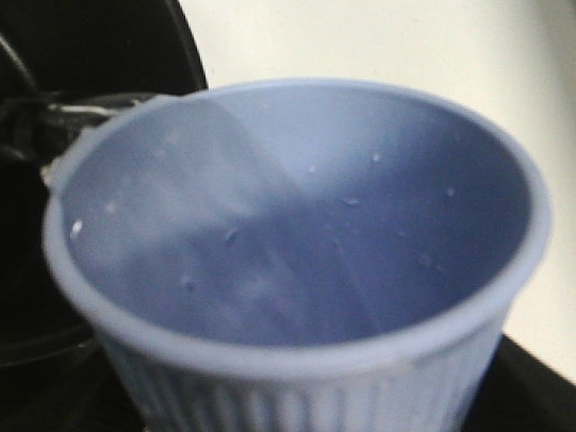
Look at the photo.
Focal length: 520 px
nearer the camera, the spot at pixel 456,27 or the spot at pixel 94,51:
spot at pixel 94,51
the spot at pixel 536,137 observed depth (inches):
12.8
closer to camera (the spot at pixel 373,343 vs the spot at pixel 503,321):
spot at pixel 373,343
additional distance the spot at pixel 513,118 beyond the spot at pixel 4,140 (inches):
4.4
